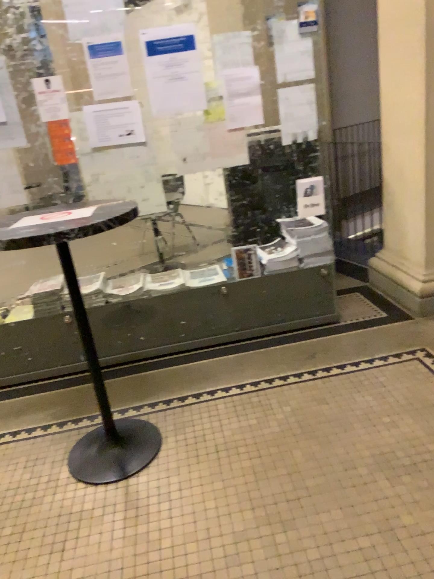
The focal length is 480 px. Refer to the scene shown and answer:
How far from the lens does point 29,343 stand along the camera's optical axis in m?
2.92

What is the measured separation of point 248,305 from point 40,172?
1.46 metres

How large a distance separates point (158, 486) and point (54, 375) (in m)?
1.29

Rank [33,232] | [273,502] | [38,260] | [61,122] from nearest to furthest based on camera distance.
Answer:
[33,232], [273,502], [61,122], [38,260]

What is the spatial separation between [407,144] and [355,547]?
224 cm

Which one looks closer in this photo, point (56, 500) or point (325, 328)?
point (56, 500)

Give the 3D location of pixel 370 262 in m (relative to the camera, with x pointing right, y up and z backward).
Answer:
(1.13, 0.15, -3.48)

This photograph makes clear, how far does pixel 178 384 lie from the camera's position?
269 centimetres

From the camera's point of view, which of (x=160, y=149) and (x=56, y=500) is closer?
(x=56, y=500)

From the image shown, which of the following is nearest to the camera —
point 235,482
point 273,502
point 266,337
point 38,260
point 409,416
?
point 273,502

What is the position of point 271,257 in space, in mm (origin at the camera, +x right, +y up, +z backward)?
(347, 159, -2986)

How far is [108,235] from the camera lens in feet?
9.32

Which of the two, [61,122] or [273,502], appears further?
[61,122]

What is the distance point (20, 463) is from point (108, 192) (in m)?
1.47

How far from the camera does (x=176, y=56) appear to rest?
98.0 inches

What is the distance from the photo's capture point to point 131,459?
2.10 meters

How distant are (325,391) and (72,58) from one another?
7.00 ft

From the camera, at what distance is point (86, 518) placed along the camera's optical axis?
1.85 meters

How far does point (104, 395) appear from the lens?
2146 mm

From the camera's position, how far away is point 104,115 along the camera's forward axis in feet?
8.30

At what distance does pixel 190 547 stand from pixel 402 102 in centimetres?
258

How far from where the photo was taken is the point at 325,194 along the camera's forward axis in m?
3.87

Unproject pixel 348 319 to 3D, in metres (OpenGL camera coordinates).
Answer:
(0.87, -0.24, -3.13)
